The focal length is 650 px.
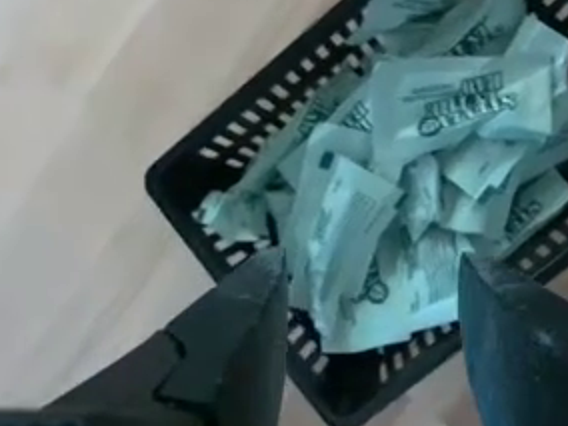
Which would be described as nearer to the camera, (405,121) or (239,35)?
(405,121)

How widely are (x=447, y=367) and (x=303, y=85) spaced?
5.02 inches

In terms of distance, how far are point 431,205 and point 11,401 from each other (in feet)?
0.700

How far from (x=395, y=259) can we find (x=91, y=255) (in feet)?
0.456

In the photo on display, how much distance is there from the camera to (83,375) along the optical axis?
0.980 ft

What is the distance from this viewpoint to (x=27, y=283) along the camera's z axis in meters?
0.303

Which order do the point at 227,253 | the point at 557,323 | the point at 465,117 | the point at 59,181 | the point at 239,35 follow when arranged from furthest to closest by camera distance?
the point at 59,181 → the point at 239,35 → the point at 227,253 → the point at 465,117 → the point at 557,323

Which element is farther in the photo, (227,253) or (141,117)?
(141,117)

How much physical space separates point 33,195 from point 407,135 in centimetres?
17.7

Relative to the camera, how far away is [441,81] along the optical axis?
0.210 m

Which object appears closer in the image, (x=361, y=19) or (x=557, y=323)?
(x=557, y=323)

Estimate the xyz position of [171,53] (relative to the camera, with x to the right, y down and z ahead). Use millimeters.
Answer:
(-49, -70, 282)

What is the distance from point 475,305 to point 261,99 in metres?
0.142

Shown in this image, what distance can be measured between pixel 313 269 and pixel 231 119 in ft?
0.206

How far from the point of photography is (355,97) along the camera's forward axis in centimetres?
22.2

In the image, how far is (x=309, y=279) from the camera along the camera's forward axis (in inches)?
9.54

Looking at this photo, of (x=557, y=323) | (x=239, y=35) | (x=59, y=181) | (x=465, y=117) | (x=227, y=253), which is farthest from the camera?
(x=59, y=181)

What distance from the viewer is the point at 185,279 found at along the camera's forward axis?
286mm

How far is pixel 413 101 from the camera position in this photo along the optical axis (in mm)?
212

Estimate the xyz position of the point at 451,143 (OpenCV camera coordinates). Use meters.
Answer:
(0.057, -0.024, 0.217)

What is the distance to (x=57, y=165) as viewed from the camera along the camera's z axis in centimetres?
29.6

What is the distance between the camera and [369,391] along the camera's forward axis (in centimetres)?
22.2

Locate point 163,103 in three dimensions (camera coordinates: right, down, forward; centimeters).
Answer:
(-5.2, -4.8, 28.4)
